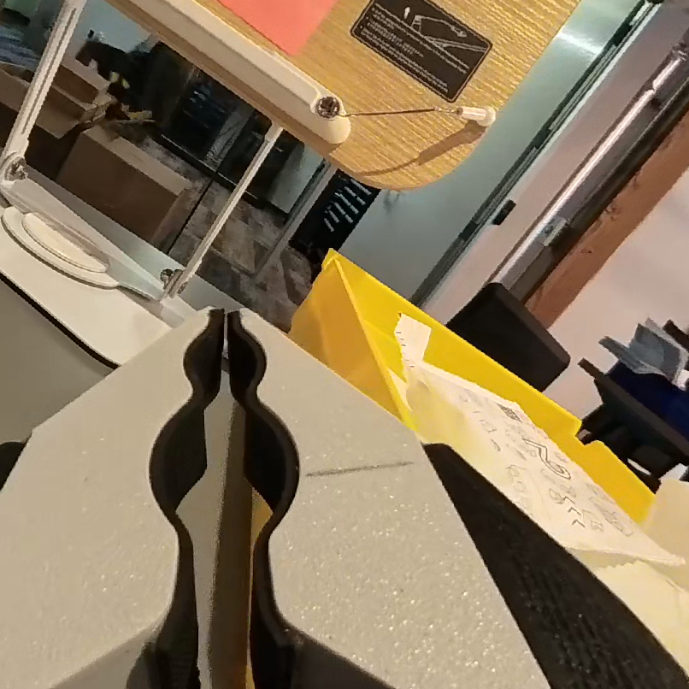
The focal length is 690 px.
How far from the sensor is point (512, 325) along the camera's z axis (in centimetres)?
290.0

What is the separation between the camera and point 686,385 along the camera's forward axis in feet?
7.656

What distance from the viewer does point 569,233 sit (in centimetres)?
300.4

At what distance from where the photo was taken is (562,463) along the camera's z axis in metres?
0.332

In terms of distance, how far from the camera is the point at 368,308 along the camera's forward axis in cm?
45.7

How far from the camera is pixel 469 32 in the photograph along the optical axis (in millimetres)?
404

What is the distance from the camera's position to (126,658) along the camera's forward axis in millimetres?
64

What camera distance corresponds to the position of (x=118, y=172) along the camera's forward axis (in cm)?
273.8

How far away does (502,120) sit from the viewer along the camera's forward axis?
14.635 feet
